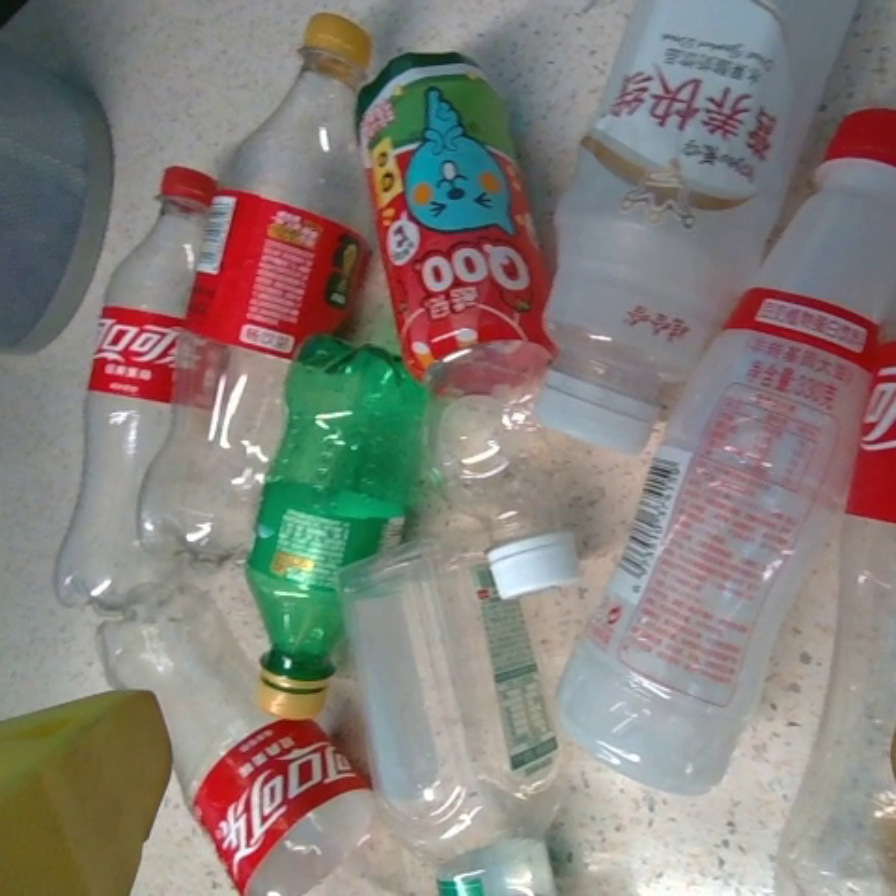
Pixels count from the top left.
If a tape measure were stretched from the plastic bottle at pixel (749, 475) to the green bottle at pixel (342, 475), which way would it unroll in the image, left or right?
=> left
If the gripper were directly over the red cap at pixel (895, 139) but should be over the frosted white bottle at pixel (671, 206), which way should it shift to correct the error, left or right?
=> left
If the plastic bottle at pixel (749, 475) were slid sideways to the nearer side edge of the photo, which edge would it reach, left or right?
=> right
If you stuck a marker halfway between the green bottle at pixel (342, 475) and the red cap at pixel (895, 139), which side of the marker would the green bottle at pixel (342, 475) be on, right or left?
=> left
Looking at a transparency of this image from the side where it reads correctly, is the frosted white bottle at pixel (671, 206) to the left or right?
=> right
